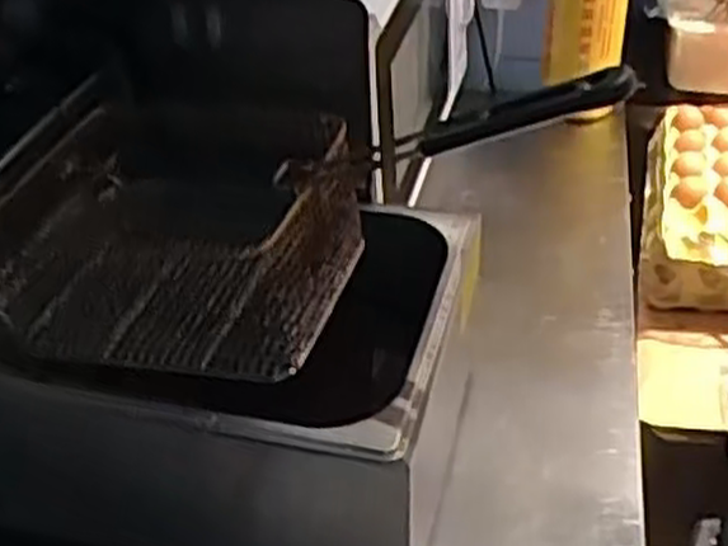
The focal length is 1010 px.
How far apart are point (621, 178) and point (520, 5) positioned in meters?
0.225

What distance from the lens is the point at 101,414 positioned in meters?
0.634

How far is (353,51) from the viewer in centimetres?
75.8

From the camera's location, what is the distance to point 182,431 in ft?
2.027

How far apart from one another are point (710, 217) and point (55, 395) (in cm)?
69.4

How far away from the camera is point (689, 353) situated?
3.434 feet

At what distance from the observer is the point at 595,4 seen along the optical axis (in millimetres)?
1132

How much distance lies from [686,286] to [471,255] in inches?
17.42

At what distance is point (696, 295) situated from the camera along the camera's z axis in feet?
3.621

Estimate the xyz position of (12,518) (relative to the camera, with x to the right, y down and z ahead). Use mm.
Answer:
(-252, 176, 723)

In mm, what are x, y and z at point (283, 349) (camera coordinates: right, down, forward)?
(-50, 48, 629)

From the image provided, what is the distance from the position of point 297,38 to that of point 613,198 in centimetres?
49.5

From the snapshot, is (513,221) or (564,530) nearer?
(564,530)

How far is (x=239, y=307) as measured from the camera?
60.8 centimetres

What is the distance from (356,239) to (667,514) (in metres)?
0.524

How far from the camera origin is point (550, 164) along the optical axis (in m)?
1.111

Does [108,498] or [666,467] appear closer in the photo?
[108,498]

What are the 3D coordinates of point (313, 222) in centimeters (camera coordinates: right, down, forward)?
(-3.2, -3.1, 63.2)

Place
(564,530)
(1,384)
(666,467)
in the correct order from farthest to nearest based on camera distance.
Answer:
(666,467) → (564,530) → (1,384)

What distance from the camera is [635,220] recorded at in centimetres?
116.6

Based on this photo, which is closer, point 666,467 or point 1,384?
point 1,384

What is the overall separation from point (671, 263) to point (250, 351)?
594 millimetres

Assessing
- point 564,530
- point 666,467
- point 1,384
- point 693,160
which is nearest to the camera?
point 1,384
